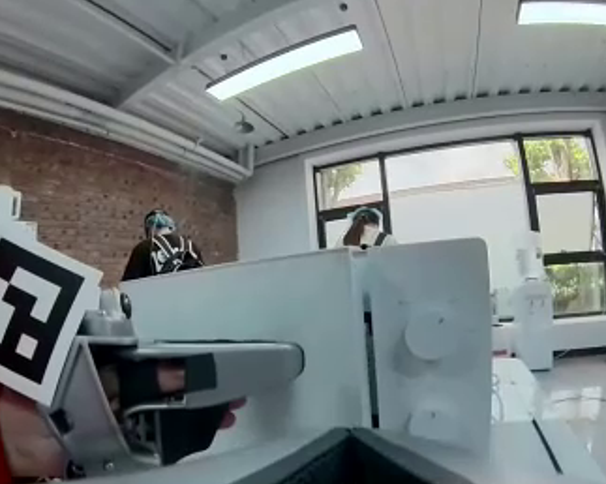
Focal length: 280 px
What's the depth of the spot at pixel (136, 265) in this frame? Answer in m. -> 1.5
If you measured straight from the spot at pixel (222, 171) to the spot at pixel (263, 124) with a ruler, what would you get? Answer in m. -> 0.8
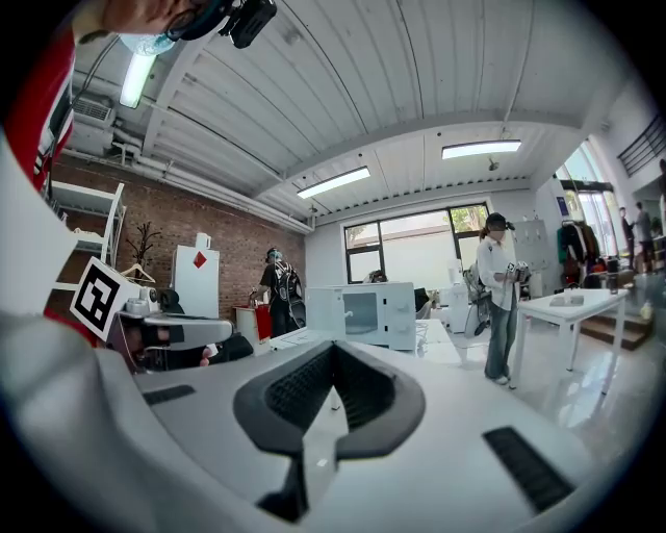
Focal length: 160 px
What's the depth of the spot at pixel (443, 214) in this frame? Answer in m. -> 2.9
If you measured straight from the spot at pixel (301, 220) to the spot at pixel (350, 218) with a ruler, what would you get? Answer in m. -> 1.3
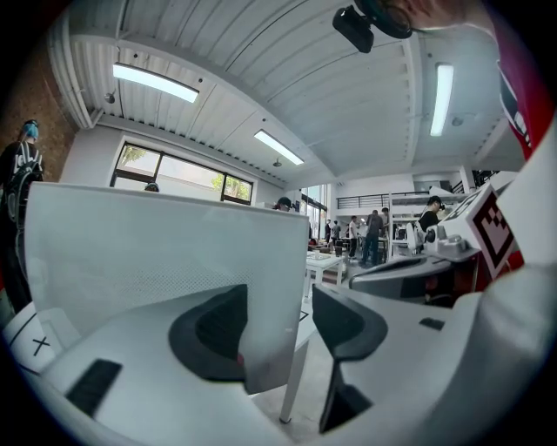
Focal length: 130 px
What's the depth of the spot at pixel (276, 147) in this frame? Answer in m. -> 2.1
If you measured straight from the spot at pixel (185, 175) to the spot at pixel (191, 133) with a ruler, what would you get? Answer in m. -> 0.9
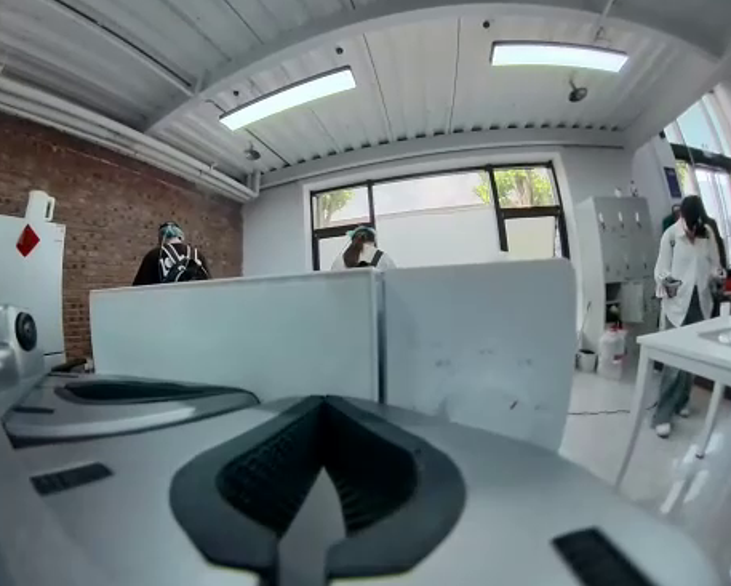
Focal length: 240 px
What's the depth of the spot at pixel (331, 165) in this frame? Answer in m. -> 2.9
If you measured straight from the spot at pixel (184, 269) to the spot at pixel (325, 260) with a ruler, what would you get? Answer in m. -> 2.3
